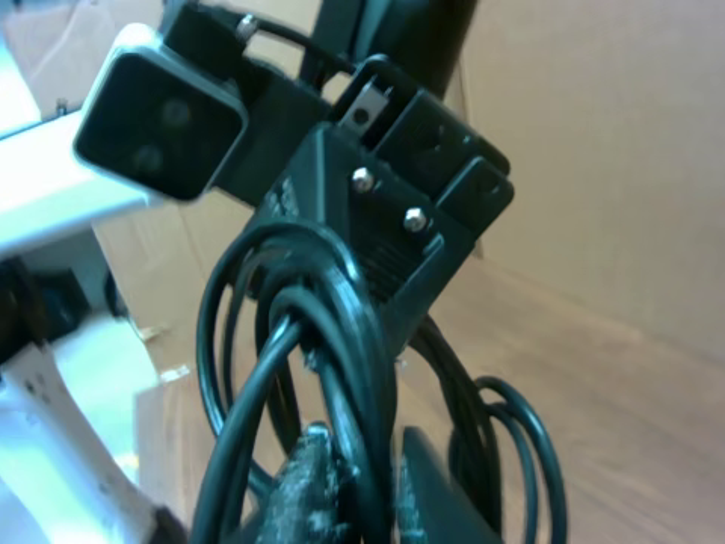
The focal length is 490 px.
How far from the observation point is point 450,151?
165 millimetres

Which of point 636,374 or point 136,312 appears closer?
point 636,374

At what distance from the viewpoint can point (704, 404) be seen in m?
0.626

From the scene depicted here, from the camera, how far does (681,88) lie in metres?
0.614

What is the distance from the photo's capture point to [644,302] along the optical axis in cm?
78.0

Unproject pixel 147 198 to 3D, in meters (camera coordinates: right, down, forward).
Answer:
(-0.114, -0.039, 0.263)

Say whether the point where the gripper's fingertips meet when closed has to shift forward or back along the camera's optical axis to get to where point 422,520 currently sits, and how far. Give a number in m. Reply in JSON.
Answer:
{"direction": "back", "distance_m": 0.035}

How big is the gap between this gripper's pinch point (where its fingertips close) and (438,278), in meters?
0.063

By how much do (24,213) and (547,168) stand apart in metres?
0.819

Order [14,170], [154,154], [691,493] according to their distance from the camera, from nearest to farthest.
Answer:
[154,154] < [14,170] < [691,493]

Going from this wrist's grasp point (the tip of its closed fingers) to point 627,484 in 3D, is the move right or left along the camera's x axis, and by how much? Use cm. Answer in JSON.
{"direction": "right", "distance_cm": 30.1}

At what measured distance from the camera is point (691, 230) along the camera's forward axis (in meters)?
0.666

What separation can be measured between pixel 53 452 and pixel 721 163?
30.20 inches

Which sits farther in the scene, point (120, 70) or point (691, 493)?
point (691, 493)

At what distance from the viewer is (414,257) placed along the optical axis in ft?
0.509

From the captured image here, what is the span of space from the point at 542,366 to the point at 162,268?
0.710m

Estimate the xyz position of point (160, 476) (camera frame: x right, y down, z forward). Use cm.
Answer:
(-30.4, 30.9, 74.6)

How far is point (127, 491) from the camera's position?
0.411m

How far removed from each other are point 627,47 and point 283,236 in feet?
2.381

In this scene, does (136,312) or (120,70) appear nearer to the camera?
(120,70)

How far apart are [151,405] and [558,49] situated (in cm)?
94.6

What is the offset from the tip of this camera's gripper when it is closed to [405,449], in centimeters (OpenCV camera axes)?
(0.5, -0.5, -1.4)

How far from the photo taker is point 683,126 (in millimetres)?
628

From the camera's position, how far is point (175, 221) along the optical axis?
3.073ft

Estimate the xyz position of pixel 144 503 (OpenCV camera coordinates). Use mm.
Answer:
(-188, 200, 427)

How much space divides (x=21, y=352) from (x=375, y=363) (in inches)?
13.85

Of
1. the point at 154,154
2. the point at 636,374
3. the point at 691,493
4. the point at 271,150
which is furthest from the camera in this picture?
the point at 636,374
